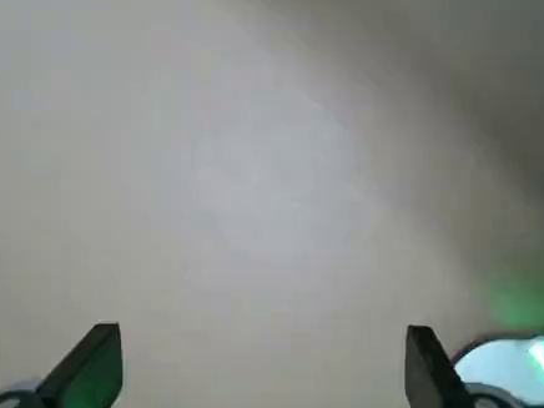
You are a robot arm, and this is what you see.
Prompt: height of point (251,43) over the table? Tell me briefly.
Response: It's 0 cm up.

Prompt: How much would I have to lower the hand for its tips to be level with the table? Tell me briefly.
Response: I'd estimate 41 cm.

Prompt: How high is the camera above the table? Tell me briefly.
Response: The camera is at 55 cm.

